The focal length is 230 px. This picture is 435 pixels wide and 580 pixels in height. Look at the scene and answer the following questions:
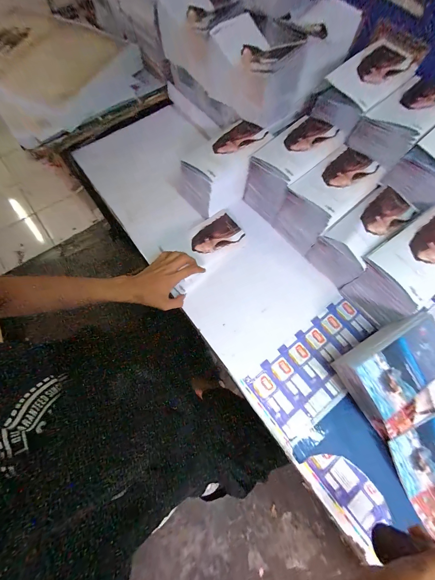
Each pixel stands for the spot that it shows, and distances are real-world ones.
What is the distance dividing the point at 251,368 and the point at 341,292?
263 mm

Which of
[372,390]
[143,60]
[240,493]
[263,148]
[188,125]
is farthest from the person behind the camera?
[188,125]

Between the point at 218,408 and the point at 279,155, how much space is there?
561 millimetres

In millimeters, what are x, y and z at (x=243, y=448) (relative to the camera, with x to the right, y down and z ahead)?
(59, 355, 526)

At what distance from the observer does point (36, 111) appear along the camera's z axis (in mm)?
668

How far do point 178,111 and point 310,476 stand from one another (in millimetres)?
959

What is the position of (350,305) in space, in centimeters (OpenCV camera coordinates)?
(29.3, 3.4, 51.7)

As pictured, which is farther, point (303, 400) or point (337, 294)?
point (337, 294)

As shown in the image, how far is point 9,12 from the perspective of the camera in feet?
2.570

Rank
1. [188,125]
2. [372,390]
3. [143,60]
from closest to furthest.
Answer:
1. [372,390]
2. [143,60]
3. [188,125]

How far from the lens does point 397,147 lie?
0.426 metres

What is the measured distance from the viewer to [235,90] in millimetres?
551

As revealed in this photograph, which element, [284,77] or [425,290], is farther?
[284,77]

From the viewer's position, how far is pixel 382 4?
1.522 ft

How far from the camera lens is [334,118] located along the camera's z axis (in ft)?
1.587

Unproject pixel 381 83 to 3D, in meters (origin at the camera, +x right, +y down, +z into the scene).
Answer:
(0.322, -0.405, 0.460)

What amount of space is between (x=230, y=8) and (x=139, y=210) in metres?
0.470

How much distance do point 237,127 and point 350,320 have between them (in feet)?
1.579

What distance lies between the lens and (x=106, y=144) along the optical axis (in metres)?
0.701

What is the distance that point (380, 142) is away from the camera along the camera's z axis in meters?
0.441

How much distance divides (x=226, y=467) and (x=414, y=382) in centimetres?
41.4

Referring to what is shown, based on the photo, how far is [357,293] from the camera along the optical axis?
0.490m

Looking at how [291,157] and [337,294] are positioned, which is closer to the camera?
[291,157]
